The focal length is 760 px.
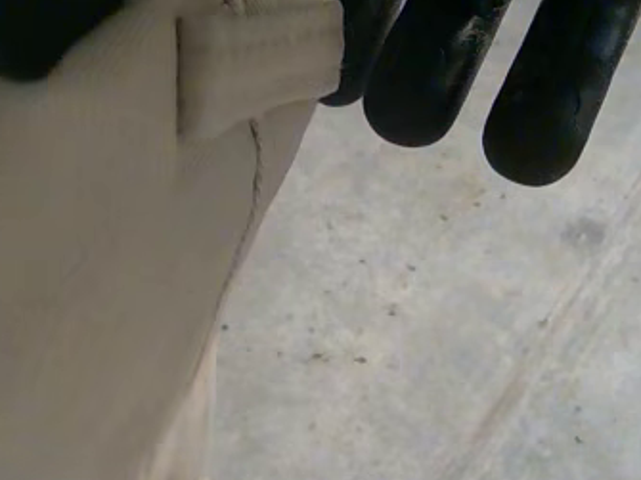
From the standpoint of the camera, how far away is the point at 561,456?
0.657 metres

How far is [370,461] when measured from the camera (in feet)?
2.194

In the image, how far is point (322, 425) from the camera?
69.2cm

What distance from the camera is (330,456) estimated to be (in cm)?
67.4

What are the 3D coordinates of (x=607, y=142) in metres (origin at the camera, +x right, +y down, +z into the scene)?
(0.335, -0.115, 0.879)

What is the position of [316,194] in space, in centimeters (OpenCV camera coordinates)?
(-0.5, -5.4, 86.5)

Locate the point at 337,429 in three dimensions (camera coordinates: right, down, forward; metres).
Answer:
(0.015, 0.166, 0.688)

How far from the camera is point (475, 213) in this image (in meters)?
0.829

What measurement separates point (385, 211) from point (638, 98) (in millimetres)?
360

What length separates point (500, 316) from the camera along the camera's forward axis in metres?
0.744

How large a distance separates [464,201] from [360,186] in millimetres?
118

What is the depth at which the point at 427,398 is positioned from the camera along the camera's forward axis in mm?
699

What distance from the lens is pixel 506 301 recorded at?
0.755 meters

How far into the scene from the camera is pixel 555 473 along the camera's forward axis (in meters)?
0.648
